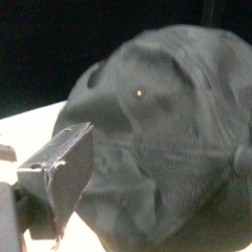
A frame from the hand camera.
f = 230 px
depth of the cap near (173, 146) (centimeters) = 12.6
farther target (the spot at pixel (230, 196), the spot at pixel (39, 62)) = spot at pixel (39, 62)
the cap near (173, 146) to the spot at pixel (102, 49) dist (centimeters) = 113.4
